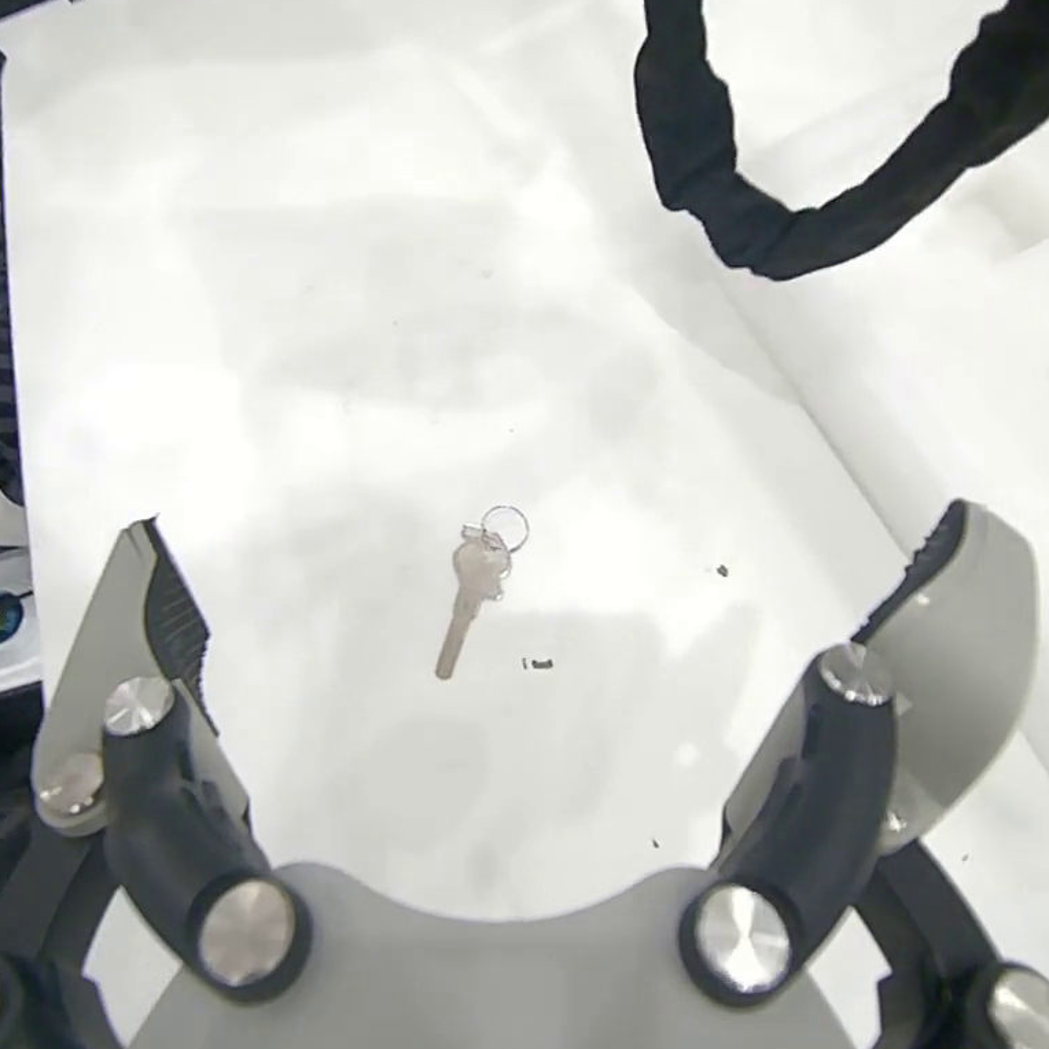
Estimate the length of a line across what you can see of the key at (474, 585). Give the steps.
Real size ≈ 6.2 cm
Edges: (448, 678), (489, 533)
Apparent size = √((489 − 448)² + (678 − 533)²) = 151 px
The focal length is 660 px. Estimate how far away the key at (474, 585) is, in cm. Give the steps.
Distance = focal length × real size / apparent size = 660 × 6.2 / 151 = 27.1 cm
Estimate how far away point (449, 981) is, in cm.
5.2
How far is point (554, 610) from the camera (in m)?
0.27
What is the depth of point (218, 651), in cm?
27.6
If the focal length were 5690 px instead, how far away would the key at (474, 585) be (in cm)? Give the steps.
Distance = focal length × real size / apparent size = 5690 × 6.2 / 151 = 233.6 cm
